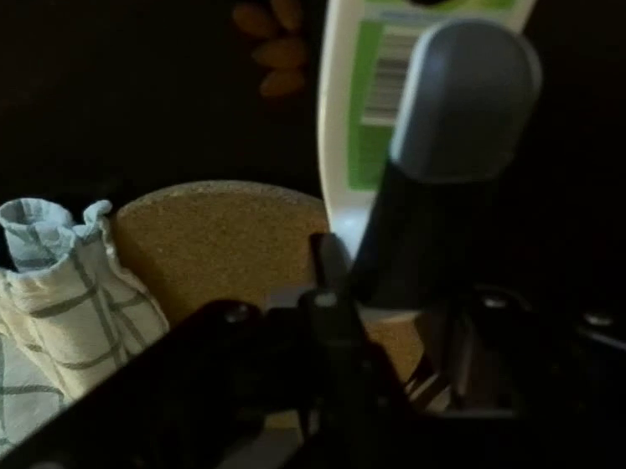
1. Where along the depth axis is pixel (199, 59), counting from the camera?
roughly 9.0 in
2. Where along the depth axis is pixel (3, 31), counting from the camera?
roughly 8.9 in
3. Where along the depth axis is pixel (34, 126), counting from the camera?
roughly 10.1 in
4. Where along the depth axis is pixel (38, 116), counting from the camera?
roughly 9.9 in
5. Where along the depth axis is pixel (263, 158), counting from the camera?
roughly 10.2 in
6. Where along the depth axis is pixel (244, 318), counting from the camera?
roughly 4.9 in
